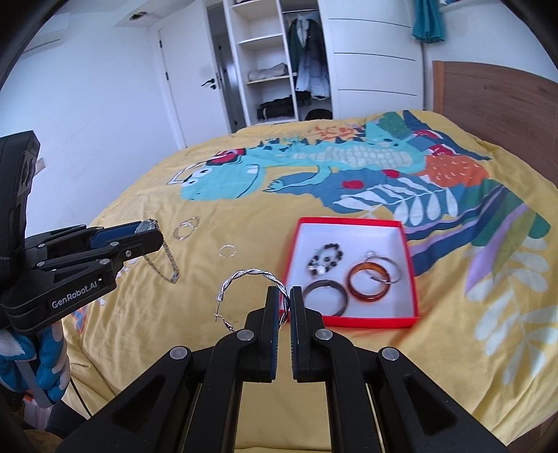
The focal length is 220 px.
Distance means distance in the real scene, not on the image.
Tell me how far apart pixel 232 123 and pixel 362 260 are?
1.96 m

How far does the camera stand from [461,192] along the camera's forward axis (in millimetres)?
404

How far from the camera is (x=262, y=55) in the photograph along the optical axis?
4.870 feet

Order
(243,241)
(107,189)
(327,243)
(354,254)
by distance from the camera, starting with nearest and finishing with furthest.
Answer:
(354,254), (327,243), (243,241), (107,189)

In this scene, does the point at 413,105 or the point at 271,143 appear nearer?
the point at 271,143

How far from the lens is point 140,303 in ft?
1.16

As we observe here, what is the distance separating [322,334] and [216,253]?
15.75 inches

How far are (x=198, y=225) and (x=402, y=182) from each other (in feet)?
1.86

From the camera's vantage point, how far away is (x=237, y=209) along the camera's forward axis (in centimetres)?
54.5

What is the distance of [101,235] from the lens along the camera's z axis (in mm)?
131

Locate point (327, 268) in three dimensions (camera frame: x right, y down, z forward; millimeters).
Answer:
(75, 52, 363)

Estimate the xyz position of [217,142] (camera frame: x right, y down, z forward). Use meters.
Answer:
(-0.394, -0.568, 1.152)

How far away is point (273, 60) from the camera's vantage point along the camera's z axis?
1.51 meters

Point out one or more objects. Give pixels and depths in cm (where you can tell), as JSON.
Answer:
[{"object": "red box", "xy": [409, 279], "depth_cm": 29.4}, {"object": "twisted silver hoop", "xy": [244, 282]}]

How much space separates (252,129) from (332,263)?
3.563 ft

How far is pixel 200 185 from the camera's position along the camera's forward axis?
2.347 feet

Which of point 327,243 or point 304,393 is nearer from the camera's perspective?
point 304,393

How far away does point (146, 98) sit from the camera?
1.57 m
